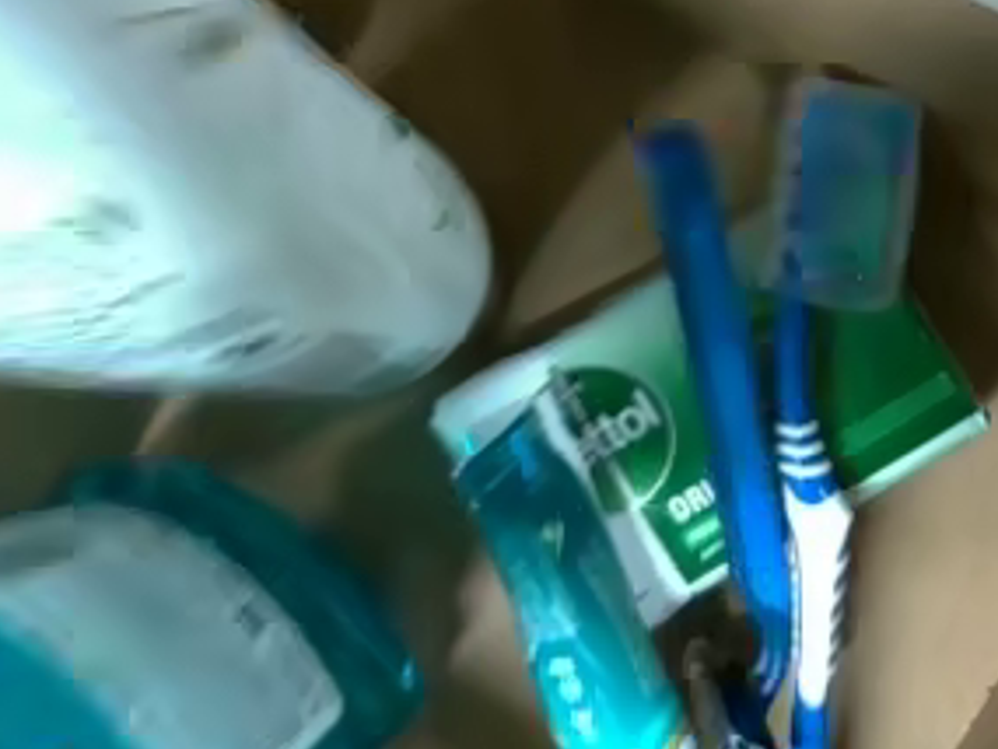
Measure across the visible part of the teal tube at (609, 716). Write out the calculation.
Actual size ≈ 2.3 cm
Edges: (554, 737), (675, 692)
Size in the image = √((675 - 554)² + (737 - 692)²) = 129 px
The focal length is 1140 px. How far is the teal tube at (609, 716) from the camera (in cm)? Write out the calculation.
Distance = focal length × actual size / size in the image = 1140 × 2.3 / 129 = 20.3 cm
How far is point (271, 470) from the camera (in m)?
0.239
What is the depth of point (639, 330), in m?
0.207
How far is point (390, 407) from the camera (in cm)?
23.6
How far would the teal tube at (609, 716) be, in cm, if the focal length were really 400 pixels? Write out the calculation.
Distance = focal length × actual size / size in the image = 400 × 2.3 / 129 = 7.1 cm
